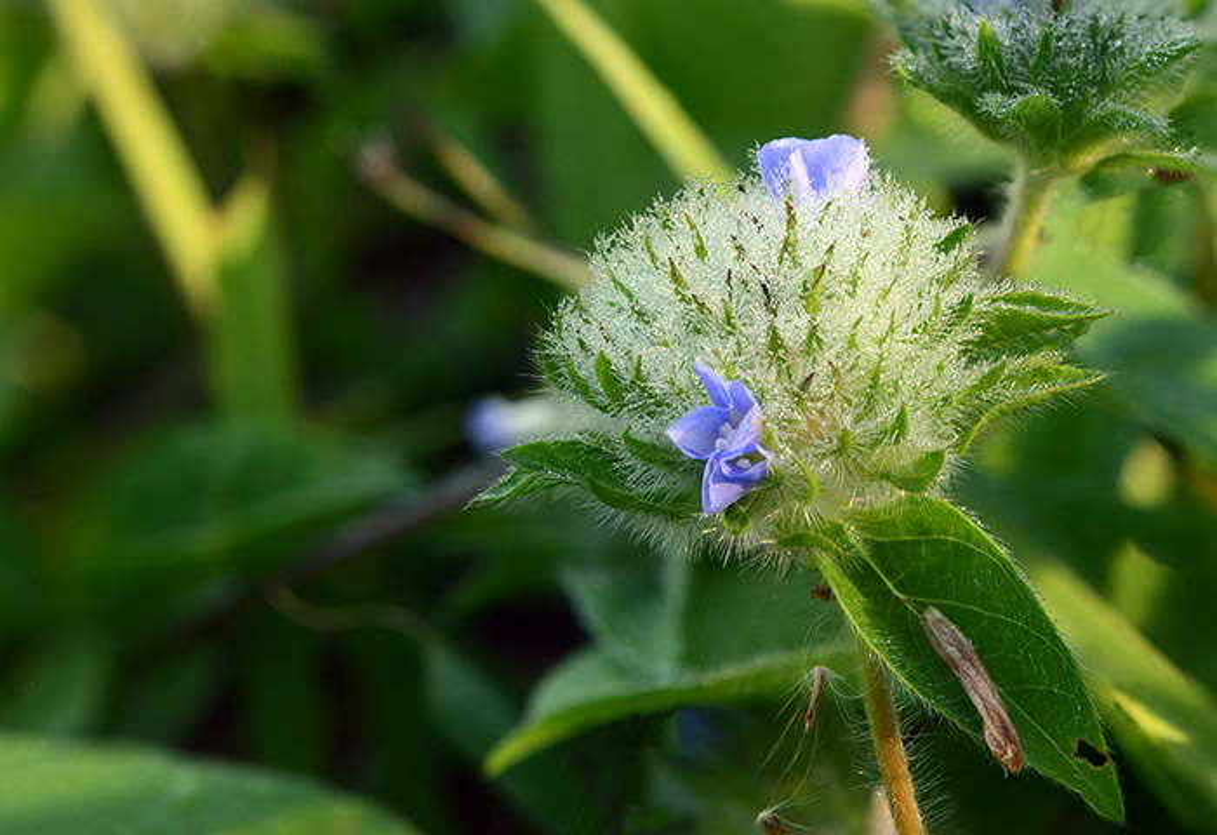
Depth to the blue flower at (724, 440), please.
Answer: 11.9 cm
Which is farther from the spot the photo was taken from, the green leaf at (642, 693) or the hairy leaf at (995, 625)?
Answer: the green leaf
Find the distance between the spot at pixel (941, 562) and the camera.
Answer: 12.3 cm
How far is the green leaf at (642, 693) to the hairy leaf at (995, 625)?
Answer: 3.4 cm
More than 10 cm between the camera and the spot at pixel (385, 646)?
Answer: yes
